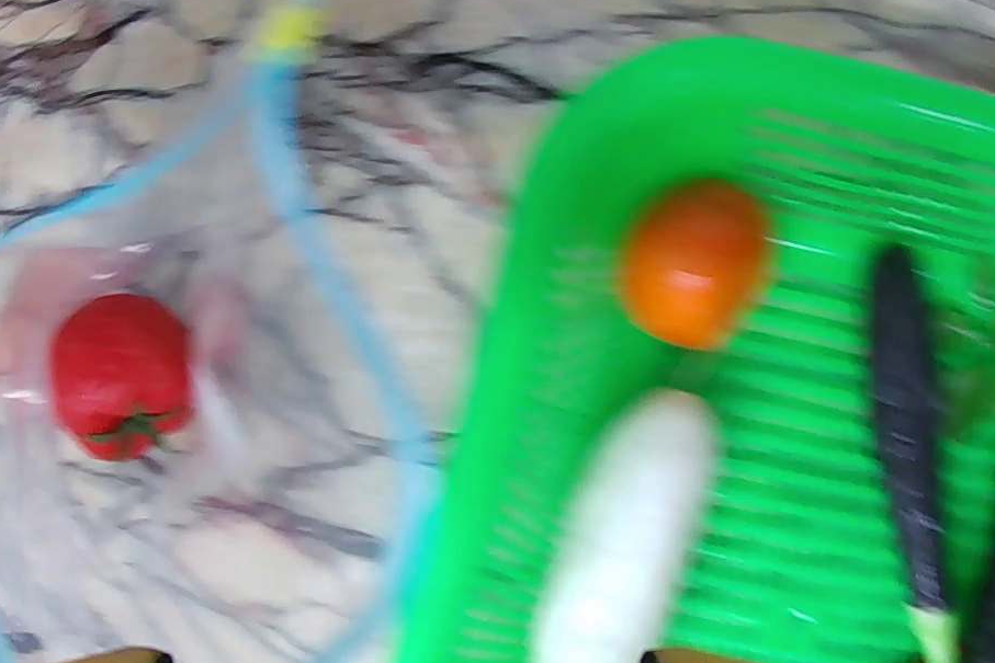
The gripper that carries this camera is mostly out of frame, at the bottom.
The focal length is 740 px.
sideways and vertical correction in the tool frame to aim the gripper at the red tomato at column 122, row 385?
left 0.133 m; down 0.104 m
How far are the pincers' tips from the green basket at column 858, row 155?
0.204 m
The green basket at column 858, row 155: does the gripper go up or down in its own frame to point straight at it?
up
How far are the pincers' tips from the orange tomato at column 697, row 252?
0.179 m
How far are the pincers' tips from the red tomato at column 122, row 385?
0.260 m
